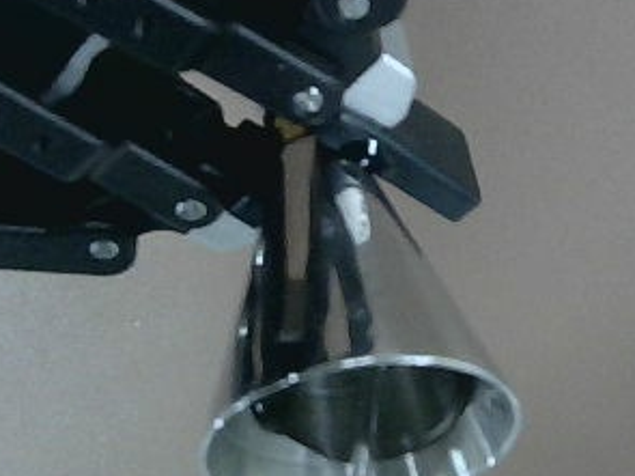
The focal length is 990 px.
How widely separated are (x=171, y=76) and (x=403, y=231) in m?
0.045

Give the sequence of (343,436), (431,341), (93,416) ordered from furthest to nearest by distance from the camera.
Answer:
(93,416) → (343,436) → (431,341)

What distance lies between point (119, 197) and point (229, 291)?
22.2 cm

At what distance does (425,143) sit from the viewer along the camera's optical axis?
0.150m

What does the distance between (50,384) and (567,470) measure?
0.685ft

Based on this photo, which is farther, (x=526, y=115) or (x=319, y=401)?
(x=526, y=115)

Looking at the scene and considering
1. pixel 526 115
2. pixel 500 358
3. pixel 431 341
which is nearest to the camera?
pixel 431 341

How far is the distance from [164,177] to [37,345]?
270 millimetres

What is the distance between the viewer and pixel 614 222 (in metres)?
0.342

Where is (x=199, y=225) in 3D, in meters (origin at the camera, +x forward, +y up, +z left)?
(0.149, 0.002, 0.018)

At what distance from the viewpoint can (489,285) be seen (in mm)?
359

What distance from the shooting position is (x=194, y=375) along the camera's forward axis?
0.392 m

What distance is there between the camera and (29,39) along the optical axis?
12.7 centimetres

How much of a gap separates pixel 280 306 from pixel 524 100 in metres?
0.223

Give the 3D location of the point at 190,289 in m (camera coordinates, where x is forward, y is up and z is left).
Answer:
(0.372, -0.019, 0.047)

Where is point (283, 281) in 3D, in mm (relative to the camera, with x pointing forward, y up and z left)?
(123, -5, 4)

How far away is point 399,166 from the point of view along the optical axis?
0.148m

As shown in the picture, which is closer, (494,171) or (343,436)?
(343,436)

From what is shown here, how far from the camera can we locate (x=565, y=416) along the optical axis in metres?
0.385

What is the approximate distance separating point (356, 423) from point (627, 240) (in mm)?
237

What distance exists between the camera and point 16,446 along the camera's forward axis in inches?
16.52

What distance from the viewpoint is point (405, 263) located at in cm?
12.5

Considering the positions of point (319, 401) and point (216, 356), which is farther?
point (216, 356)
